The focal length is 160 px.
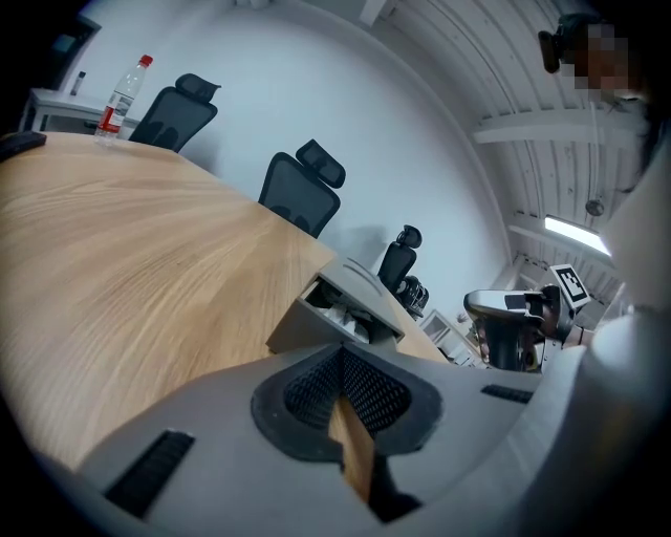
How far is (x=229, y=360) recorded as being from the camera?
0.301 feet

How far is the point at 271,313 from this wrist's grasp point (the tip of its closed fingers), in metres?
0.10

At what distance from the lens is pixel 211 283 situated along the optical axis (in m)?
0.14

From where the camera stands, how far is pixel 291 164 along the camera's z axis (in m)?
0.79

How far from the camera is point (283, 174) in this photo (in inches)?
30.76

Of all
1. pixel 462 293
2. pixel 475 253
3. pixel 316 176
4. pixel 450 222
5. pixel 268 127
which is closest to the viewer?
pixel 316 176

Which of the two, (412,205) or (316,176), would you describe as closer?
(316,176)

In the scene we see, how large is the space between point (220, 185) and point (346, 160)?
1.17m

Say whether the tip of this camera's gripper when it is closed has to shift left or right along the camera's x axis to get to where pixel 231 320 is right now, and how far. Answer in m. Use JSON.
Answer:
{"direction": "left", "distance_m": 0.103}

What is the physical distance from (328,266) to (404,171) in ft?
5.58

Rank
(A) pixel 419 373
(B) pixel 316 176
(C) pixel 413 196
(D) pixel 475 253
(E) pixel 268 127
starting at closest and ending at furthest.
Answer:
(A) pixel 419 373 < (B) pixel 316 176 < (E) pixel 268 127 < (C) pixel 413 196 < (D) pixel 475 253

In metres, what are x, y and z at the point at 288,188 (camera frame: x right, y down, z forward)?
(-0.281, -0.448, 0.831)

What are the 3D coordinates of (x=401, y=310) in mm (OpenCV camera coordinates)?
(241, 171, 569)

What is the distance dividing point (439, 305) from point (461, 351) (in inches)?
91.16

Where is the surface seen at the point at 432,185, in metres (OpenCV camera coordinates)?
(1.071, -0.922, 1.523)

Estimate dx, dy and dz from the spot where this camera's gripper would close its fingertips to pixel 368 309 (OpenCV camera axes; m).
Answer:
(0.024, -0.007, 0.052)

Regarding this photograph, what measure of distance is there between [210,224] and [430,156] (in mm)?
2031

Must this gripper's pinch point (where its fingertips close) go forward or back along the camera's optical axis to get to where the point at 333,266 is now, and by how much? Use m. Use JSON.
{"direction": "forward", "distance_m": 0.109}

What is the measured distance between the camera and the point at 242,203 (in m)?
0.44

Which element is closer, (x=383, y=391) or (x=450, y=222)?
(x=383, y=391)

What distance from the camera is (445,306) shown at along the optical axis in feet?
7.82

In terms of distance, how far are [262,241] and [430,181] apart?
191.3cm

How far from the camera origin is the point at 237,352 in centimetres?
10.1

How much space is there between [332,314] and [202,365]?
4.64 inches

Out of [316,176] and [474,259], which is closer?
[316,176]

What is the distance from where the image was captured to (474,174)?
1549 mm

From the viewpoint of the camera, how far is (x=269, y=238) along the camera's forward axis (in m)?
0.35
